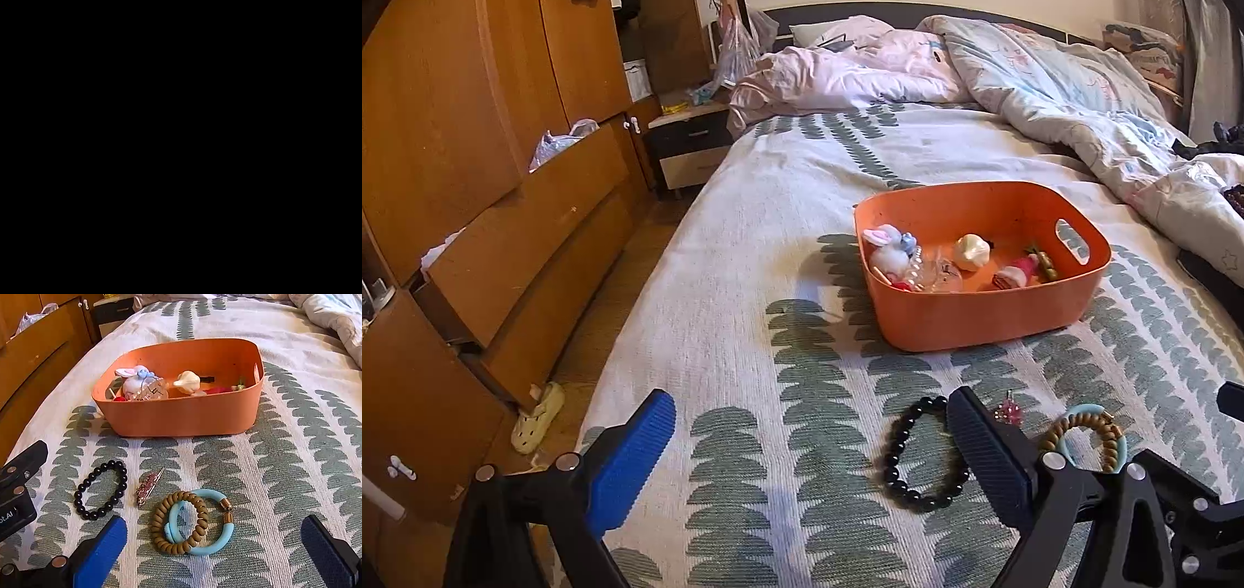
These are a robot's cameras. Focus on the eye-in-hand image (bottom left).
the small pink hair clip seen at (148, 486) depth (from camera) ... 21.2 cm
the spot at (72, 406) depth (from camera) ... 33.1 cm
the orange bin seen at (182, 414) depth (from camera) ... 21.7 cm
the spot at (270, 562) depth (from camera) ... 14.4 cm
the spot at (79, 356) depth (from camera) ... 140.5 cm
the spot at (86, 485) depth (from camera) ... 22.6 cm
